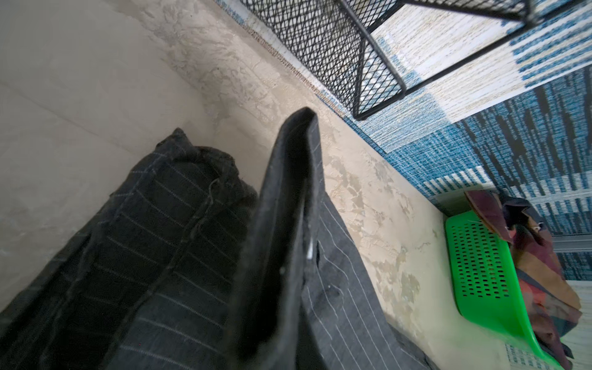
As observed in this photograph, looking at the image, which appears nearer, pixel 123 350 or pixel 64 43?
pixel 123 350

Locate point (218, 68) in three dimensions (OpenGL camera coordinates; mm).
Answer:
(-66, 104, -209)

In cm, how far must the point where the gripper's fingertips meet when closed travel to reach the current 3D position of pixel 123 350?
7.8

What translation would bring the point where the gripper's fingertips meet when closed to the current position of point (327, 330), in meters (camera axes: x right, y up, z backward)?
(0.041, -0.081, -0.097)

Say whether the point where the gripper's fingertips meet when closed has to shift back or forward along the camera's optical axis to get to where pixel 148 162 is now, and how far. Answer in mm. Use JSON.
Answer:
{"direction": "forward", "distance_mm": 18}

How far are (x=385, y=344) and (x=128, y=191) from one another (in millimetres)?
288

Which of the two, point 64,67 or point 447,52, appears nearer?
point 64,67

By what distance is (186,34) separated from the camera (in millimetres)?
196

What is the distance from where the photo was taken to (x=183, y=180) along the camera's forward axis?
0.13 m

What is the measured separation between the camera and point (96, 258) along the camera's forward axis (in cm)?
10.2

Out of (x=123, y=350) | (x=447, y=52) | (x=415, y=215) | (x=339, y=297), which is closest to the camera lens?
(x=123, y=350)

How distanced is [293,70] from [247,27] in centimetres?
7.4

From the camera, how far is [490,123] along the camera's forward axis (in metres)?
0.33

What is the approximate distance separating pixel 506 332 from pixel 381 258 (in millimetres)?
274

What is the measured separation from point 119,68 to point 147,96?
0.082 feet

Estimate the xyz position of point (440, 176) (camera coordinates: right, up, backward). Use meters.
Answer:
(0.342, 0.005, -0.451)

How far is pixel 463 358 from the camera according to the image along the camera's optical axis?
0.37 metres

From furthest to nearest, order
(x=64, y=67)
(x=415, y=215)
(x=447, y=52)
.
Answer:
(x=415, y=215) → (x=447, y=52) → (x=64, y=67)

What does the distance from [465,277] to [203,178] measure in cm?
51.7

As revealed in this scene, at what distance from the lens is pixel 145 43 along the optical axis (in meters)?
0.17

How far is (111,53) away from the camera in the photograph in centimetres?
15.2

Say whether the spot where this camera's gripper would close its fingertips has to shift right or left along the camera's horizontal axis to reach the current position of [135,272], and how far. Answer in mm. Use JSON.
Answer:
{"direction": "left", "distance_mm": 80}

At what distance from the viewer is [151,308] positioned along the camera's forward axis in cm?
10.9

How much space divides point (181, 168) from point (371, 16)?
239 millimetres

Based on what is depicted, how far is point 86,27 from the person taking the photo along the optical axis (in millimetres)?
147

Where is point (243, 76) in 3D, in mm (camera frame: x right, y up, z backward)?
(-45, 104, -226)

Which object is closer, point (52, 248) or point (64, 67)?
point (52, 248)
